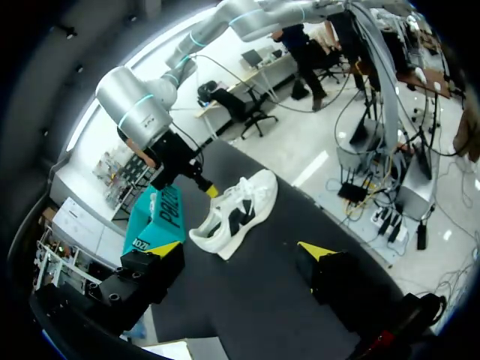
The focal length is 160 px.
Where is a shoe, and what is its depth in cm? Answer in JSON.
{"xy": [245, 204], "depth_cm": 38.6}
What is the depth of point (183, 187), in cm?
86.6
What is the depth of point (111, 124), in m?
2.279
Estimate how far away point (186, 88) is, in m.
2.621
